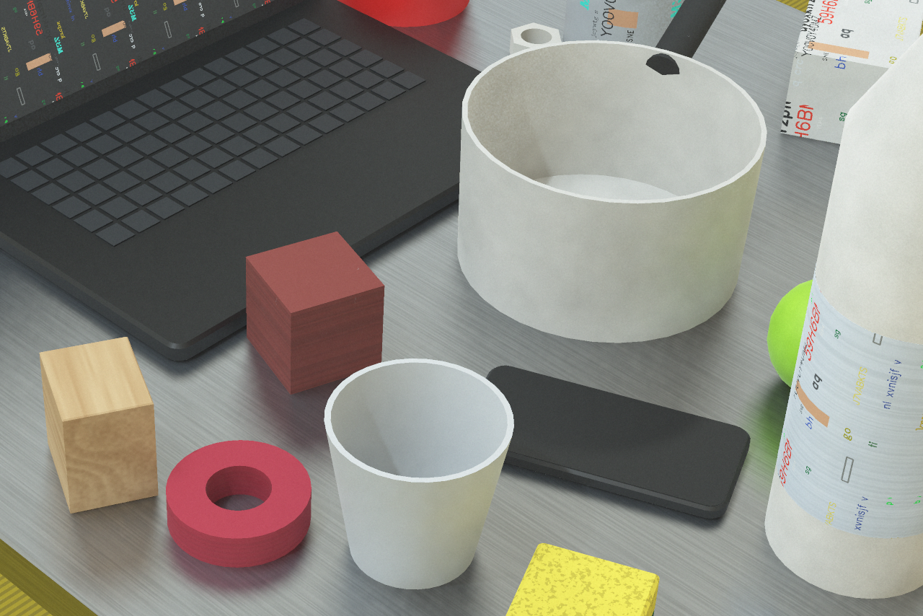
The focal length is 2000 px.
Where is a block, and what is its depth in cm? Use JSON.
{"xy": [99, 424], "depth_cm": 94.4}
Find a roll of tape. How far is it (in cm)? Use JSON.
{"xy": [239, 529], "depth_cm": 94.2}
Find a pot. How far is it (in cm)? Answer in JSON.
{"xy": [608, 151], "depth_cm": 121.8}
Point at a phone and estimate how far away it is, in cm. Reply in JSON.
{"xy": [621, 443], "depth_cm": 102.3}
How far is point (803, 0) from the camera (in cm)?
316.2
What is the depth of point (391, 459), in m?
0.97
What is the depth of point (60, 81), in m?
1.23
